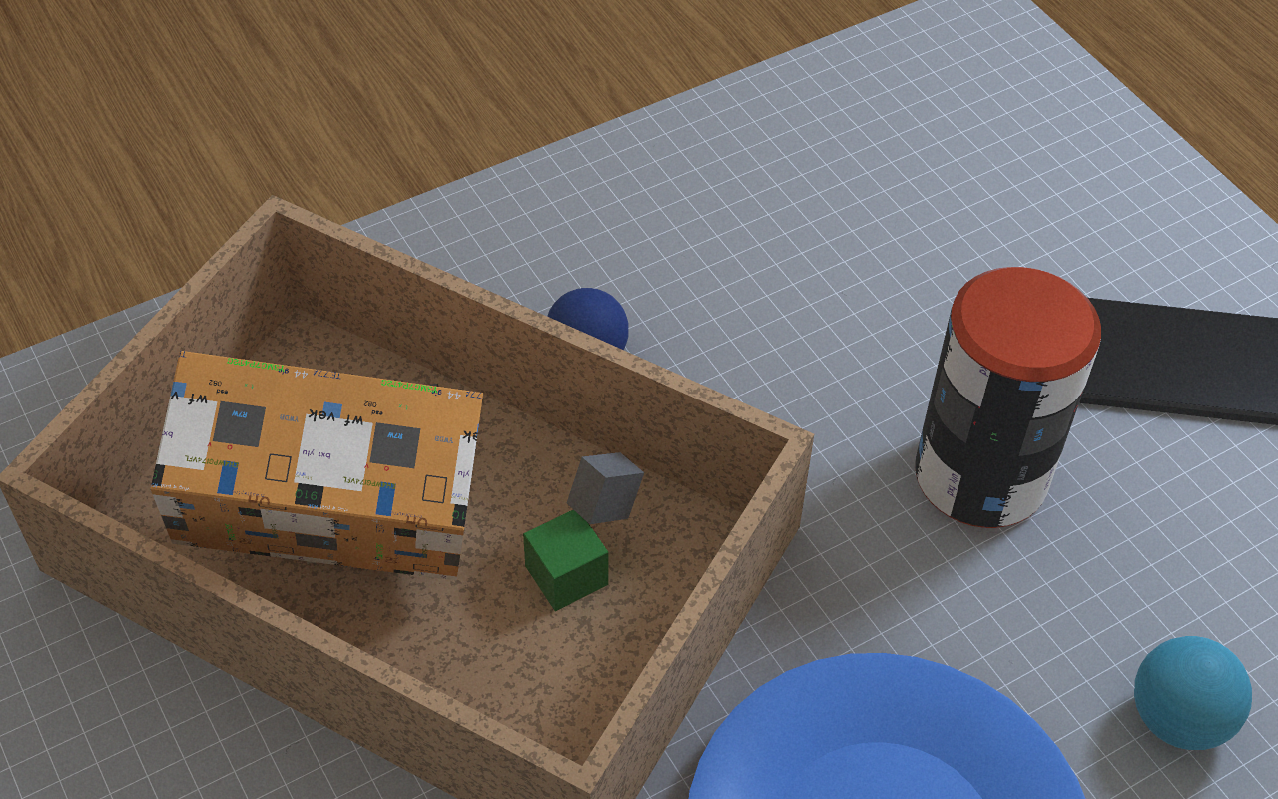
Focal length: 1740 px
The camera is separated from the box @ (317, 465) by 28.3 inches.
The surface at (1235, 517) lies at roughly 33.3 inches from the camera.
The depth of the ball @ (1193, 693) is 29.0 inches.
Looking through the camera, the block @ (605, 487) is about 31.1 inches away.
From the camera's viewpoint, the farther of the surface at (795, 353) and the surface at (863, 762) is the surface at (795, 353).
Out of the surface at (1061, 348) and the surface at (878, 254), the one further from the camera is the surface at (878, 254).
